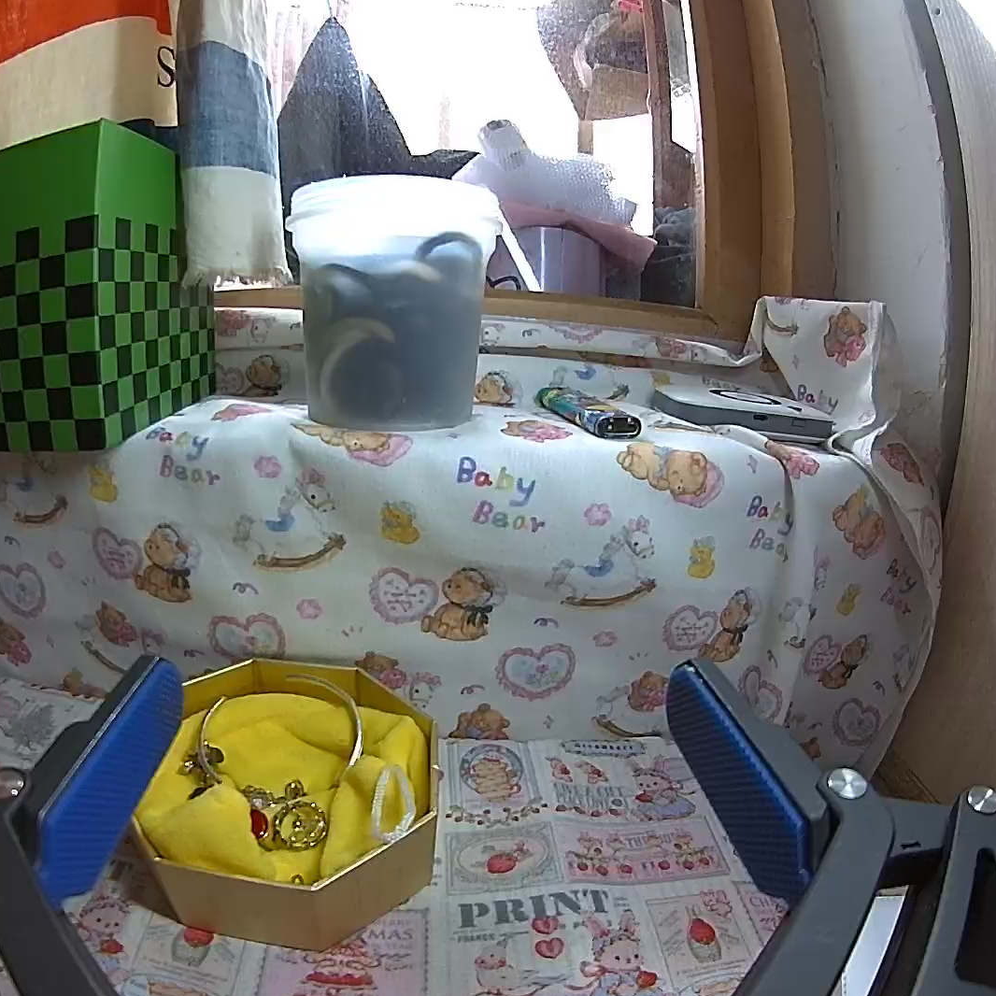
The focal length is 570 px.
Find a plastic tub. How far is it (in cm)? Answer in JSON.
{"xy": [391, 254], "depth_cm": 20.9}
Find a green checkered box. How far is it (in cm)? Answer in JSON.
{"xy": [22, 305], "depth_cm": 17.6}
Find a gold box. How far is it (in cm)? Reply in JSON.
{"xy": [292, 917], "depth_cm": 13.4}
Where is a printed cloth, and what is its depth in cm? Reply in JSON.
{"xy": [516, 571], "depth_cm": 23.0}
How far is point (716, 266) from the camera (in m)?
0.347
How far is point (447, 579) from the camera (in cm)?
23.6
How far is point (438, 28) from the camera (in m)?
0.615
